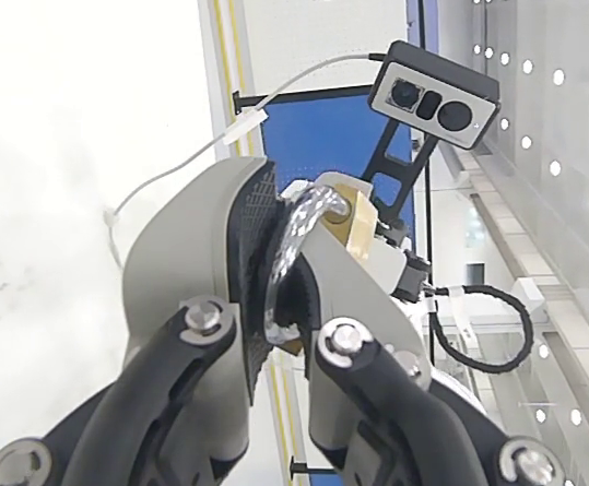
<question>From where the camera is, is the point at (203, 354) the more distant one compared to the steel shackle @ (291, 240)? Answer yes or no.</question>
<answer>No</answer>
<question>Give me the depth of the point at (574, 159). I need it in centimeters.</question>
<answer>Approximately 621.9 cm</answer>
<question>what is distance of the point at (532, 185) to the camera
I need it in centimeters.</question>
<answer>Approximately 712.2 cm</answer>
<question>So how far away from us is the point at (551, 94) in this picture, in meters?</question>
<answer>Approximately 6.487 m</answer>
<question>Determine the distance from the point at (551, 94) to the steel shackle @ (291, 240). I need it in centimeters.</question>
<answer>Approximately 740.1 cm</answer>
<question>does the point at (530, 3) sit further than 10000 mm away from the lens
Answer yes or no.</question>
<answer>No</answer>
